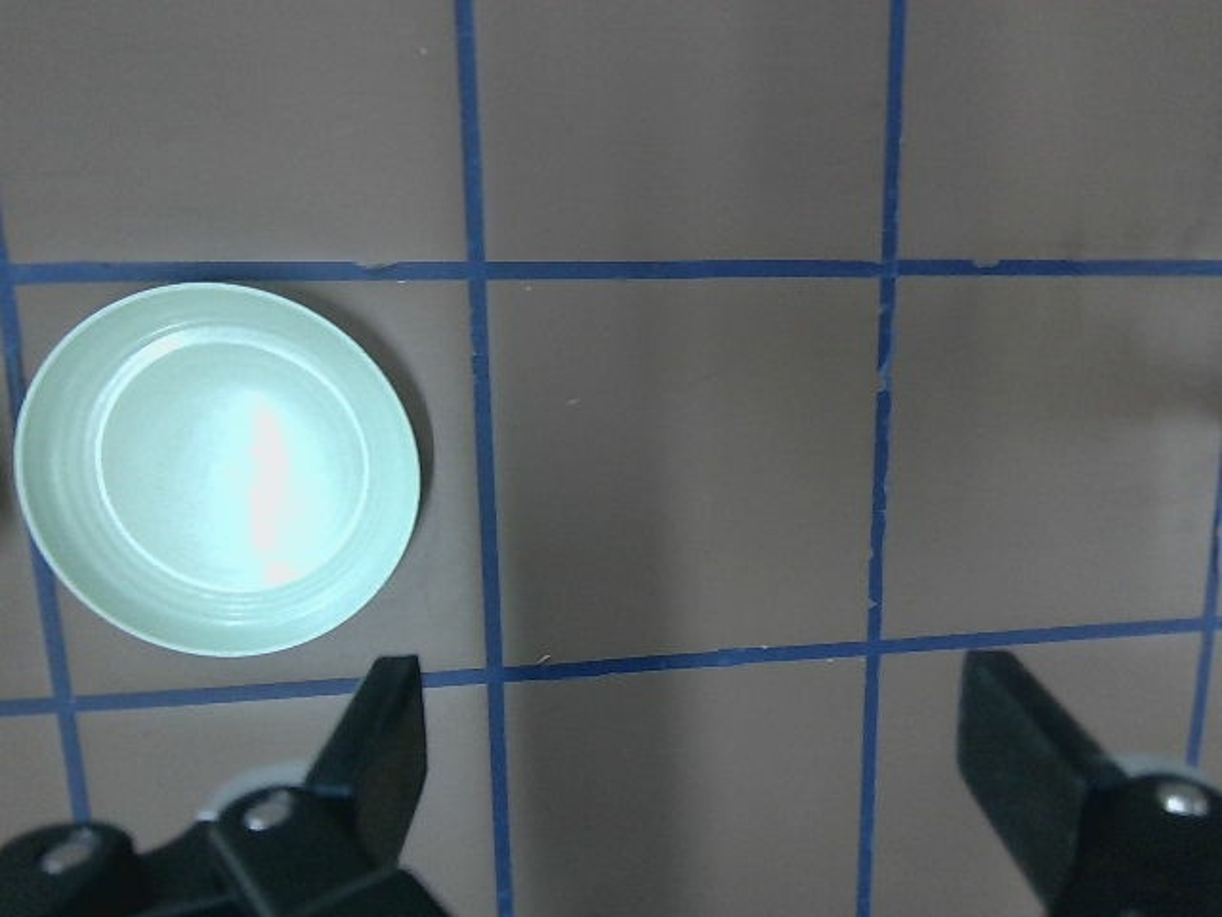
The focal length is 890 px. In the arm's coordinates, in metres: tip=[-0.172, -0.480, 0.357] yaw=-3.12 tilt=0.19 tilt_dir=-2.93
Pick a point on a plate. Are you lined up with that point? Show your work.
Plate: at (218, 463)
Where the gripper would land: (542, 420)
Gap right in the image ≈ -0.174 m
Gap up in the image ≈ -0.015 m
Image right, in the arm's axes = (cos(yaw), sin(yaw)) = (cos(-3.12), sin(-3.12)) = (-1.000, -0.022)
Image up, in the arm's axes = (-sin(yaw), cos(yaw)) = (0.022, -1.000)
Move = gap right * image right + gap up * image up = -0.174 * (-1.000, -0.022) + (-0.015) * (0.022, -1.000) = (0.174, 0.019) m
Target = tip + move = (-0.172, -0.480) + (0.174, 0.019) = (0.002, -0.461) m
Length of the move = sqrt(0.174^2 + 0.019^2) = 0.175 m
Lined up (within 0.02 m)? 0.175 >= 0.02, so no
